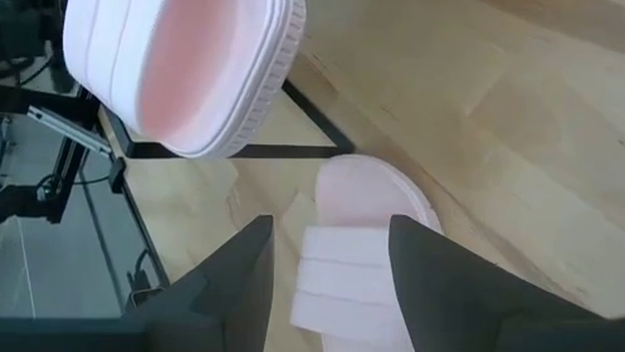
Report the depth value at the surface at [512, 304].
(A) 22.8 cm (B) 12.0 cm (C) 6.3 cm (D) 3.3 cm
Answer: C
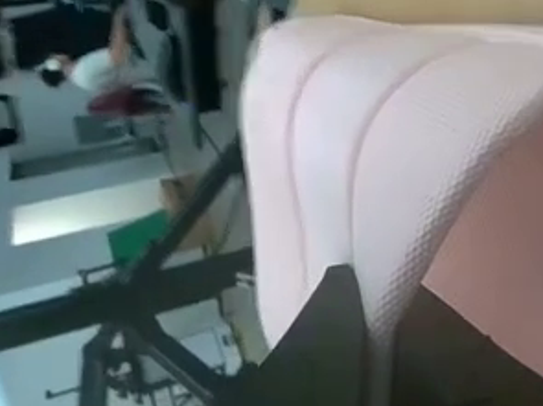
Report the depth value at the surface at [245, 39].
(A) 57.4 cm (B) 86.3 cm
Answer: B
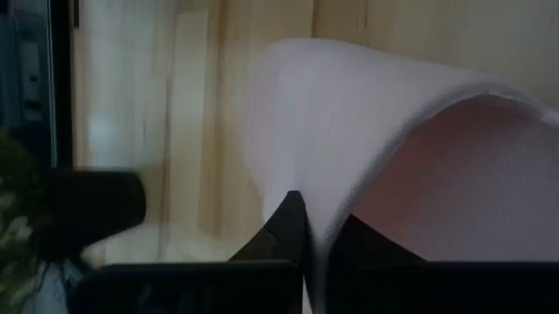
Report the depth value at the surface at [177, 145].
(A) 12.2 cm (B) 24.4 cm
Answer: B
